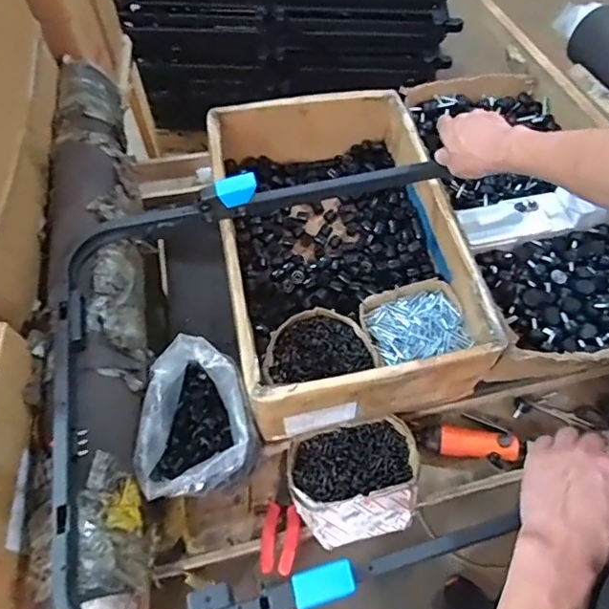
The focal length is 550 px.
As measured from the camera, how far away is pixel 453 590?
51.70 inches

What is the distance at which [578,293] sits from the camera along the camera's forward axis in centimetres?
84.1

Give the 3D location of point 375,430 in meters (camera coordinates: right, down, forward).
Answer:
(0.105, 0.179, 0.812)

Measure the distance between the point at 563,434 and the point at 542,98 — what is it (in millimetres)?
756

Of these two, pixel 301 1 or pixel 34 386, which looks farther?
pixel 301 1

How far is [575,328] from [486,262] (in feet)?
0.559

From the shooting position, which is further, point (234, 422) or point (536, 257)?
point (536, 257)

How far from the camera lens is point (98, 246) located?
75.7 centimetres

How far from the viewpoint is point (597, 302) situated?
0.831 metres

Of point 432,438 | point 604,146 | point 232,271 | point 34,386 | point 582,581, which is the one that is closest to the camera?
point 582,581

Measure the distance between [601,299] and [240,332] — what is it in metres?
0.564

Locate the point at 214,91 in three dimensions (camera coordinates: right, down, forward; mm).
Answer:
(-298, -711, 1769)

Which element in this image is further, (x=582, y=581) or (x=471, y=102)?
(x=471, y=102)

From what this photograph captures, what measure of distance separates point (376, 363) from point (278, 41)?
1.139m

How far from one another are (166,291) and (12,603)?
50.3cm

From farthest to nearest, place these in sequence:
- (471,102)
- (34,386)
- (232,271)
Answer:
(471,102), (232,271), (34,386)

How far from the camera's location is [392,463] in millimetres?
793

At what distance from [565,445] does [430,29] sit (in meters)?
1.348

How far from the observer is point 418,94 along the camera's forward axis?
39.74 inches

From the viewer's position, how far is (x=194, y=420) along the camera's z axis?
77.2 centimetres

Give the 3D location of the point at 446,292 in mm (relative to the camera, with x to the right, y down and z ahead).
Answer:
(226, -21, 851)

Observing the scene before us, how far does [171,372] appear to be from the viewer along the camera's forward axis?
2.372ft

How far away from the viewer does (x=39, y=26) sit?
0.900 meters
